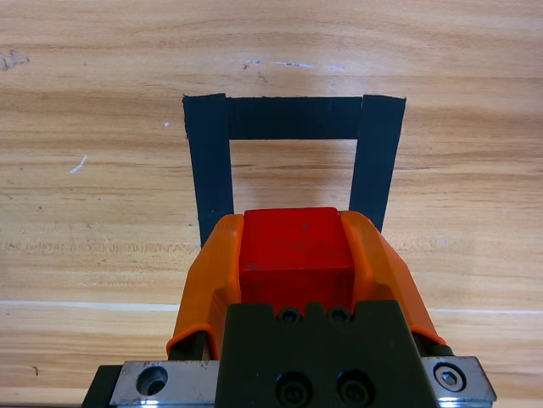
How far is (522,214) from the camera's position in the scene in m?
0.179

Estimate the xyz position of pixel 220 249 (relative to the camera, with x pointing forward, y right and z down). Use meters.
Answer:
(0.108, -0.016, 0.014)

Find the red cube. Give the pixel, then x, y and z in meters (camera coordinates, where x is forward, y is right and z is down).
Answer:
(296,252), at (0.112, 0.009, 0.015)

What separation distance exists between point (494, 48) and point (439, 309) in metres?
0.152

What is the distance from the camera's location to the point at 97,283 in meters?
0.209

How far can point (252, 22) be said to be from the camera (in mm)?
139

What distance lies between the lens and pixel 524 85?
0.148 meters

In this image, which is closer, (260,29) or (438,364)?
(438,364)

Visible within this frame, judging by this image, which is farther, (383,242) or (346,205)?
(346,205)

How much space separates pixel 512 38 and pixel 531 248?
117 mm

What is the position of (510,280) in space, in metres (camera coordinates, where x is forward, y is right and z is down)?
(0.200, 0.145, 0.045)

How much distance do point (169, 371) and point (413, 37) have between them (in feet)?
0.497

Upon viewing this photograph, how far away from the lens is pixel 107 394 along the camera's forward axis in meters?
0.070

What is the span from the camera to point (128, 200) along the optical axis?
0.592ft

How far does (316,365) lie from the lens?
61 millimetres

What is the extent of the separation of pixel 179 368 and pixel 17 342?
23.8 centimetres

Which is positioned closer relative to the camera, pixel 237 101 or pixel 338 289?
pixel 338 289

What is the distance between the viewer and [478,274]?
19.8 centimetres
